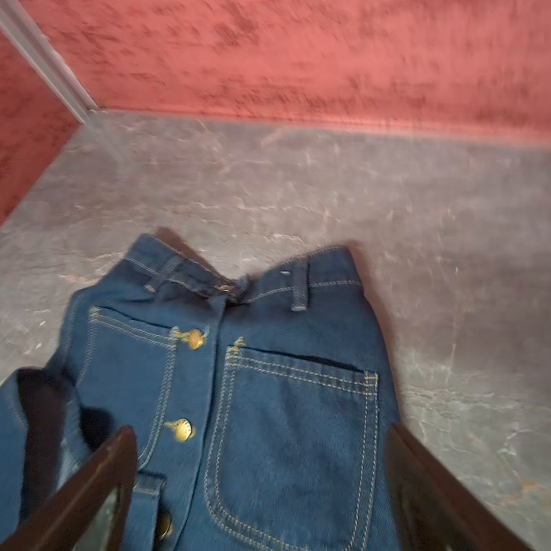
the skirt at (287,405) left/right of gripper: right
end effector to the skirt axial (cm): 12.1
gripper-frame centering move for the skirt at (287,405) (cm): right 3.0, down 12.5
